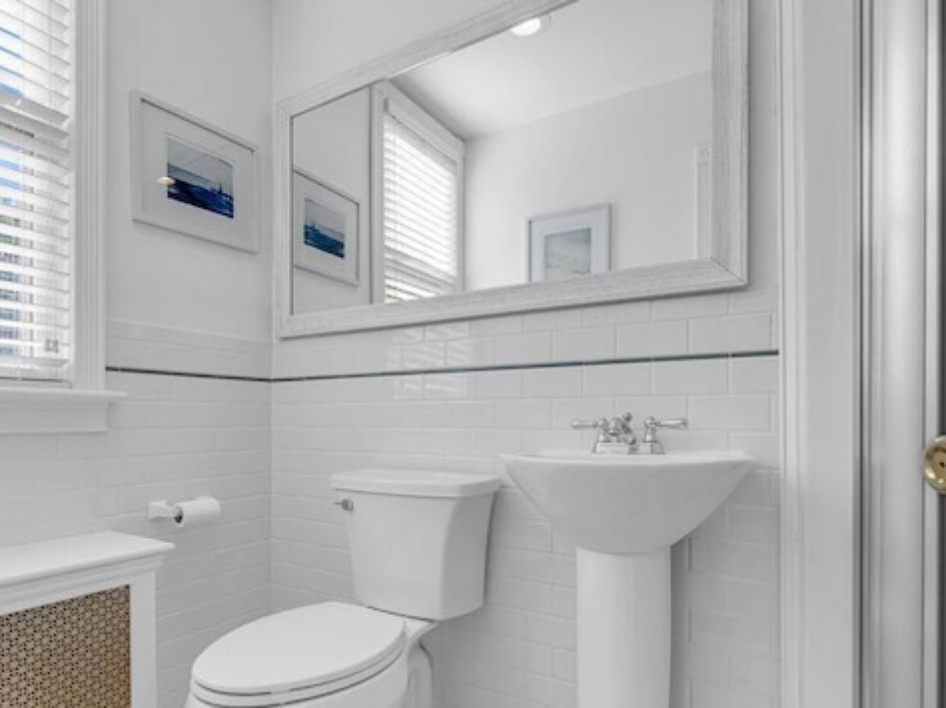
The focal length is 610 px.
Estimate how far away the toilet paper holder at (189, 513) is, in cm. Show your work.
Endpoints: (147, 516), (222, 508)
Real size ≈ 21.7 cm
Size in pixels = sqrt((222 - 147)^2 + (516 - 508)^2) = 75 px
Depth = focal length * real size / size in pixels = 610 * 21.7 / 75 = 176.5 cm
